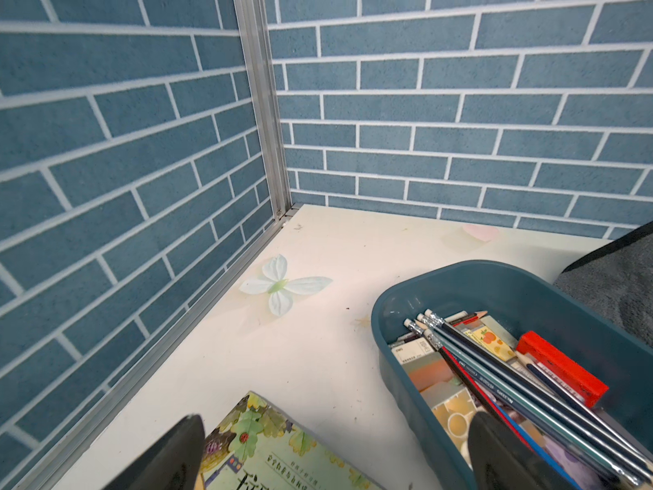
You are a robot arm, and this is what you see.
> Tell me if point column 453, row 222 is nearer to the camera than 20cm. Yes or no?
no
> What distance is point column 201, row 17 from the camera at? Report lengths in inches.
14.2in
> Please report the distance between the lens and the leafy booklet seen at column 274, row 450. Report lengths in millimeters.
189mm
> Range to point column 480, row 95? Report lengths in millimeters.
369mm
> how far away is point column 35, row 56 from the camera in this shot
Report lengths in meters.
0.221m
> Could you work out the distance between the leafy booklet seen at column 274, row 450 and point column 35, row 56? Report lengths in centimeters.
32.6cm
